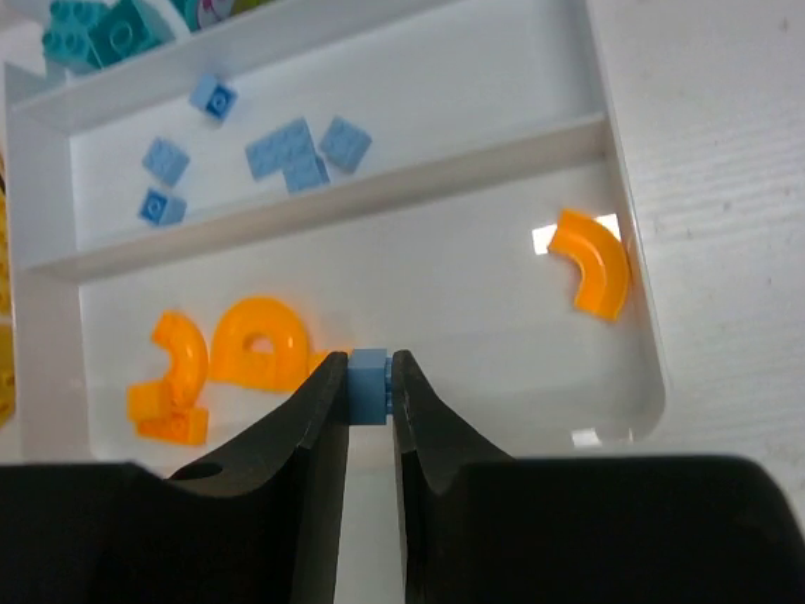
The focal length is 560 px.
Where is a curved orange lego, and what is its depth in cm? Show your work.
Pixel: (580, 238)
Opposite edges: (549, 248), (628, 281)
Apparent size = √((628 − 549)² + (281 − 248)²) = 86 px
Physical size ≈ 3.0 cm
Distance from the camera = focal length × physical size ÷ apparent size = 560 × 3.0 ÷ 86 = 19.5 cm
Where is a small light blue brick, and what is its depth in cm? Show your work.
Pixel: (161, 209)
Opposite edges: (142, 203), (184, 217)
Apparent size = √((184 − 142)² + (217 − 203)²) = 44 px
Physical size ≈ 2.0 cm
Distance from the camera = focal length × physical size ÷ apparent size = 560 × 2.0 ÷ 44 = 25.5 cm
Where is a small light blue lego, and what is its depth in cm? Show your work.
Pixel: (346, 142)
Opposite edges: (325, 134), (363, 156)
Apparent size = √((363 − 325)² + (156 − 134)²) = 44 px
Physical size ≈ 1.8 cm
Distance from the camera = focal length × physical size ÷ apparent size = 560 × 1.8 ÷ 44 = 22.9 cm
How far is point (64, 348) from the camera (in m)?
0.271
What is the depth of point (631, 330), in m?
0.195
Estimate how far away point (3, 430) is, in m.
0.301
